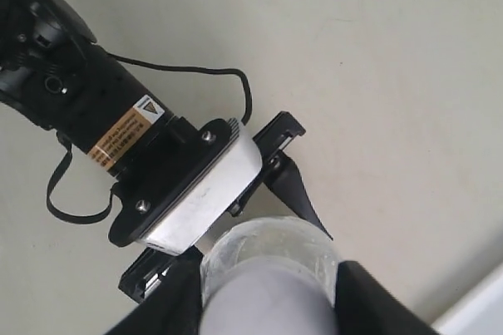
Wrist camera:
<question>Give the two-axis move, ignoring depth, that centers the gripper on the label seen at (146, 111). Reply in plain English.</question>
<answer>Before approaching the label seen at (146, 111), the arm must first move 7.2 centimeters left and 2.4 centimeters up.</answer>
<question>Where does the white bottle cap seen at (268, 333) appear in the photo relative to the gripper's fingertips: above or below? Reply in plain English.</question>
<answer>The white bottle cap seen at (268, 333) appears below the gripper's fingertips in the photo.</answer>
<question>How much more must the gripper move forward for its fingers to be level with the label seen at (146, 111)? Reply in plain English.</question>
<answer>Along the tool axis, the label seen at (146, 111) sits beyond the tool tip by 15.1 centimeters.</answer>
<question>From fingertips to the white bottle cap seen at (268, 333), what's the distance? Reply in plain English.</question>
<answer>Distance from the fingertips to the white bottle cap seen at (268, 333): 3.0 centimeters.</answer>
